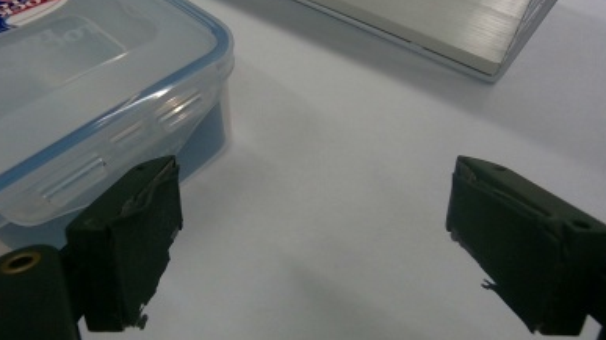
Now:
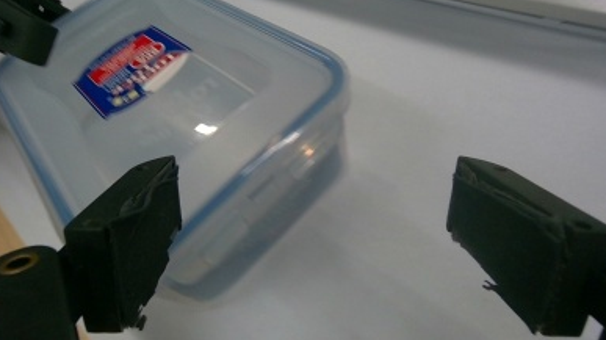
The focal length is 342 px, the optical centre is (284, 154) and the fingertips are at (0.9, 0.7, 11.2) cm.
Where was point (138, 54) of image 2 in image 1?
out of view
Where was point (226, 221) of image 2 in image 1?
[80, 162]
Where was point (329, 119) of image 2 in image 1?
[208, 79]
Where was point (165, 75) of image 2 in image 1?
[35, 13]
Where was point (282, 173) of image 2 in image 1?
[152, 122]
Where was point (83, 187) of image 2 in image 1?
out of view
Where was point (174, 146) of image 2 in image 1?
[32, 84]
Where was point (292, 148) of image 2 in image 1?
[164, 99]
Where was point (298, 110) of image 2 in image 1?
[177, 67]
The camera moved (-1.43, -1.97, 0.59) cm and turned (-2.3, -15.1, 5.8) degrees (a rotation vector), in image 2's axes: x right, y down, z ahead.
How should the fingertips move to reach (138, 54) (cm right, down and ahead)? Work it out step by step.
Same point in image 1: out of view, so can't triangulate
Depth ≈ 16.9 cm
Right of the camera = (x − centre x) × depth / focal length = (138 − 284) × 16.9 / 342 = -7.2 cm
Down from the camera = (y − centre y) × depth / focal length = (54 − 154) × 16.9 / 342 = -4.9 cm
From the fingertips = (right, down, depth) − fingertips = (-7.2, -4.9, 16.9) − (0.9, 0.7, 11.2) = (-8.1, -5.6, 5.7) cm
Would the fingertips close on that exact spot? no
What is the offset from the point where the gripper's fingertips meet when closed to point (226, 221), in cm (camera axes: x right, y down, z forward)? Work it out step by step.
Same point in image 1: (80, 162)
Lens distortion: small
Corrected for the turn = (80, 162) rotated by (2.3, 15.1, -5.8) degrees = (189, 162)
Disparity in y = 162 − 221 = -59 px
Pixels from centre = 162 − 154 = 8 px
Depth = (focal length × move down − pixels from centre × move ahead) / disparity = (342 × (-1.97) − 8 × 0.59) / (-59) = (-673.74 − 4.72) / (-59) = -678.46 / (-59) = 11.5 cm
Right of the camera = (x − centre x) × depth / focal length = (226 − 284) × 11.5 / 342 = -2.0 cm
Down from the camera = (y − centre y) × depth / focal length = (221 − 154) × 11.5 / 342 = 2.3 cm
From the fingertips = (right, down, depth) − fingertips = (-2.0, 2.3, 11.5) − (0.9, 0.7, 11.2) = (-2.9, 1.6, 0.3) cm
Would the fingertips close on that exact spot? maybe
